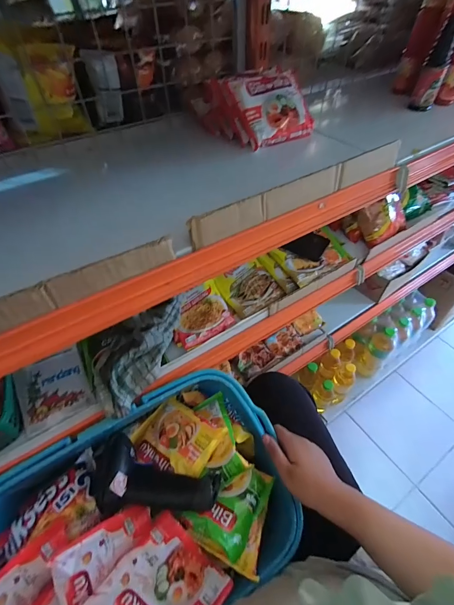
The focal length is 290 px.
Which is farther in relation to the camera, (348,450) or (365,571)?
(348,450)

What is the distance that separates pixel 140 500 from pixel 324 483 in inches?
9.17

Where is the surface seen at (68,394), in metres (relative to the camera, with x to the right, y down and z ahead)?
(-0.223, 0.129, 0.414)

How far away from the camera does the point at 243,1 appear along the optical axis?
50.9 centimetres

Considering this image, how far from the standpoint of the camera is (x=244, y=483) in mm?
414

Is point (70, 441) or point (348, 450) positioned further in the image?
point (348, 450)

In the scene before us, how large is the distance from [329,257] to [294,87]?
30.3 centimetres

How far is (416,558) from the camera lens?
1.024 ft

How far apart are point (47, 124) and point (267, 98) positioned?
365 millimetres

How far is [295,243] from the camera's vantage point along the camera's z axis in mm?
577

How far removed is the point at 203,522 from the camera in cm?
36.9

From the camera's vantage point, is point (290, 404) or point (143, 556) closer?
point (143, 556)

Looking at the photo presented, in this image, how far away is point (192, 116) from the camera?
573 millimetres

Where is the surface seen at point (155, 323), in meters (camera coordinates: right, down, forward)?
(-0.107, 0.032, 0.442)

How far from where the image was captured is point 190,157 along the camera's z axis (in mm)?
620

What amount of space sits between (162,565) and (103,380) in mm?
231

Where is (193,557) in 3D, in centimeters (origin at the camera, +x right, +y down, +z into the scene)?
(-4.1, 31.4, 36.3)

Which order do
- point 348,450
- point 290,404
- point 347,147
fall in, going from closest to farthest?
point 347,147, point 290,404, point 348,450

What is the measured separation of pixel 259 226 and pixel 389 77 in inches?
26.97

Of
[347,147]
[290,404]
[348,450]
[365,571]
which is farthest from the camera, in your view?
[348,450]

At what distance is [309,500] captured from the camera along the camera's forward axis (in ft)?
1.240

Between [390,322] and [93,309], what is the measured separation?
0.999m

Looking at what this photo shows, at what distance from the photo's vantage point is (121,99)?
20.49 inches
